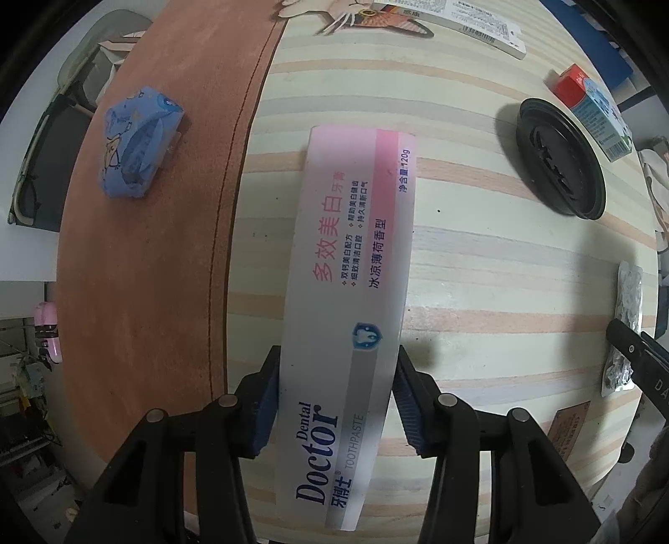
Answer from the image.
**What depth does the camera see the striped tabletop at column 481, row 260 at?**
approximately 12.3 centimetres

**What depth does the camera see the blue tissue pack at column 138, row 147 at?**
approximately 11.4 centimetres

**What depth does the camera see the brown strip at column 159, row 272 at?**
approximately 13.6 centimetres

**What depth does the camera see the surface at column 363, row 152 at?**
approximately 9.3 centimetres

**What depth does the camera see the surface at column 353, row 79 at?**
approximately 13.0 centimetres

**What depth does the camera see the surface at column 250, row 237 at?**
approximately 13.2 centimetres

